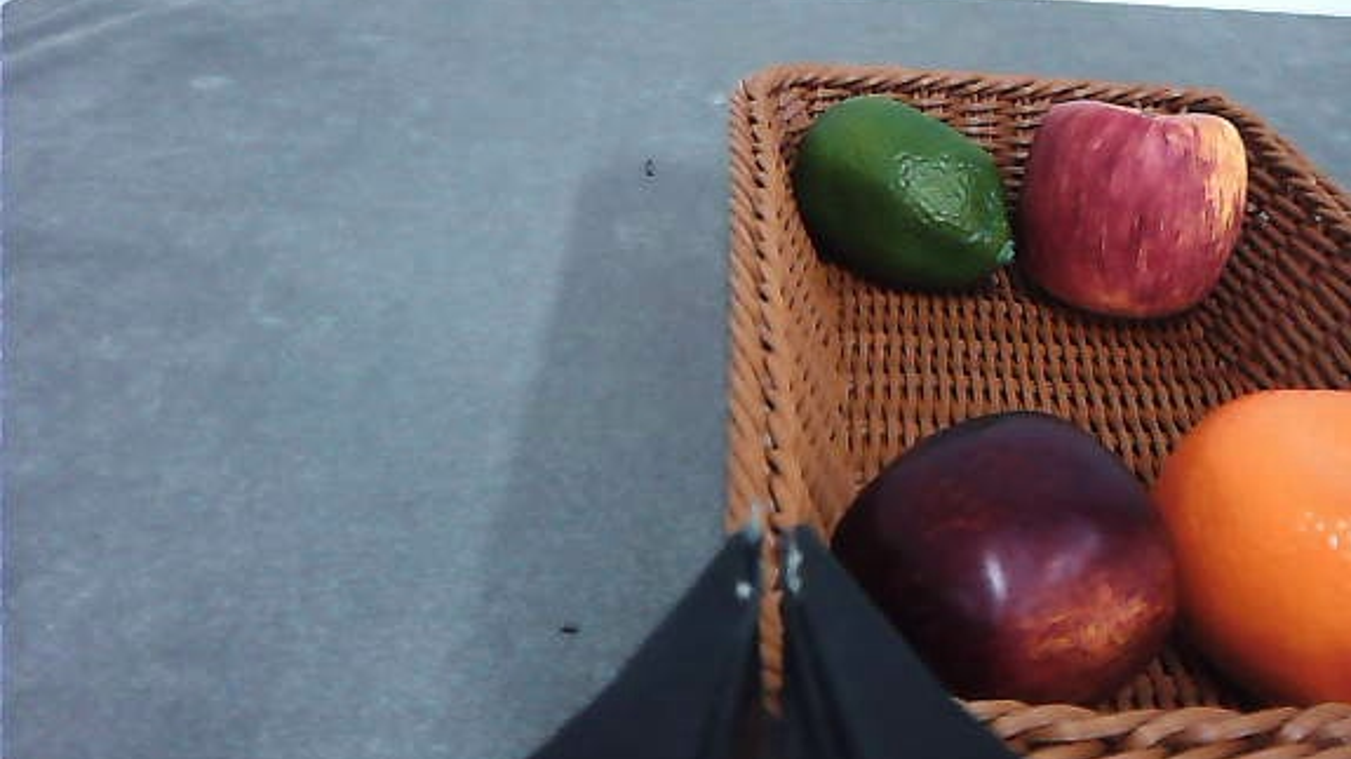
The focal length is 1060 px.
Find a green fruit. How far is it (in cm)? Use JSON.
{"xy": [896, 189], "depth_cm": 34.8}
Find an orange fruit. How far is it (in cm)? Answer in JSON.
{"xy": [1333, 518], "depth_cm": 21.0}
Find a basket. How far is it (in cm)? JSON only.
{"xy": [849, 365], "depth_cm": 33.6}
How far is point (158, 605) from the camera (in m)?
0.25
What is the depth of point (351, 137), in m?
0.47
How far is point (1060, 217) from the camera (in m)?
0.34
